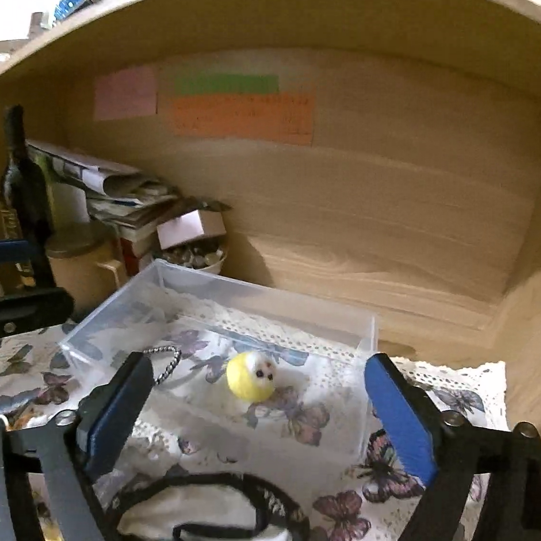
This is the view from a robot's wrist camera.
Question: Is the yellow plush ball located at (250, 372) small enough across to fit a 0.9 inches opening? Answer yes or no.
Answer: no

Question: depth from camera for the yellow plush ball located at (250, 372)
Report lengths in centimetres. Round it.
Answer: about 25 centimetres

